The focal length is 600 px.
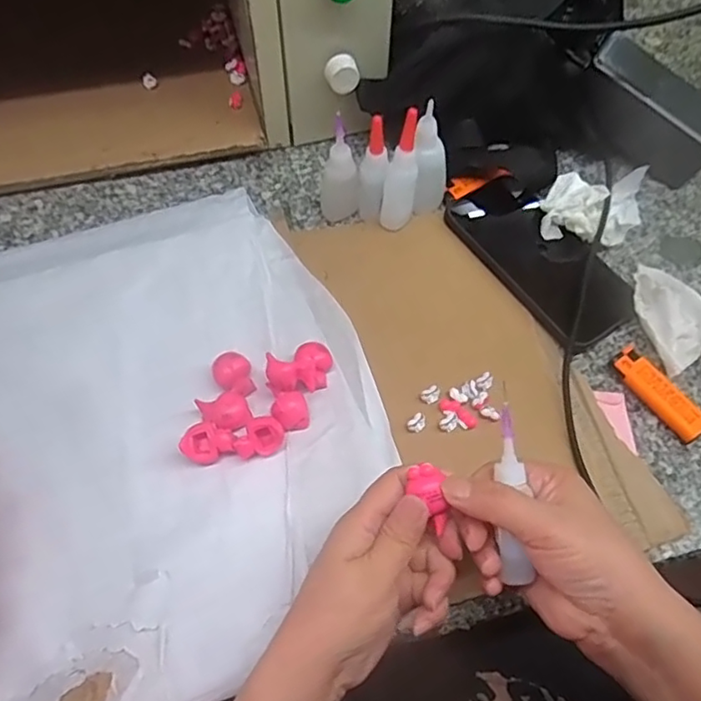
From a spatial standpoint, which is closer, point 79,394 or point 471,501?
point 471,501

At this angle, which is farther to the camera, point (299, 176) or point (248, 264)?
point (299, 176)

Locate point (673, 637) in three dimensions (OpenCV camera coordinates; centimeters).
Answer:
(15.5, 13.7, 27.0)

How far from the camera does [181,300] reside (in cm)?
45.2

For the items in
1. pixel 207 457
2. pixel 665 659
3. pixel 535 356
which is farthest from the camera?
pixel 535 356

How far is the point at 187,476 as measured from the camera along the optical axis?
0.39 metres

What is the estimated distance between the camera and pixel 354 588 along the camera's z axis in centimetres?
29.1

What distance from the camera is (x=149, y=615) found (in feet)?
1.12

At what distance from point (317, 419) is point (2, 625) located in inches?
8.71

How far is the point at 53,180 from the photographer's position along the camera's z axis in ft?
1.70

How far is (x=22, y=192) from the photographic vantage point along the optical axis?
52.3cm

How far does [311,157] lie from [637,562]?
0.42 meters

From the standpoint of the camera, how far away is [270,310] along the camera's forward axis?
0.45 meters

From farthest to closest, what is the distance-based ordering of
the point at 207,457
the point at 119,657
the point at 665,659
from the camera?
the point at 207,457 → the point at 119,657 → the point at 665,659

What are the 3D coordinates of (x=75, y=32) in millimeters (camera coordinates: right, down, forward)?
(-273, -314, 649)

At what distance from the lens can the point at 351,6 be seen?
0.47m

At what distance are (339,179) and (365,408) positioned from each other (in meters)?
0.19

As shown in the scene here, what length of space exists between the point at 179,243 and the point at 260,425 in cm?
17.1

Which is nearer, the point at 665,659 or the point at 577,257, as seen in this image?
the point at 665,659

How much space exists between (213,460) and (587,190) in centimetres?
35.8

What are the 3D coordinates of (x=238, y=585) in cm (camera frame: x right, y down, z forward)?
(-6.7, 14.1, 35.2)

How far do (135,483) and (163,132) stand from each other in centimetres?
30.8

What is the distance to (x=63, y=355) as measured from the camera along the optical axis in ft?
1.41
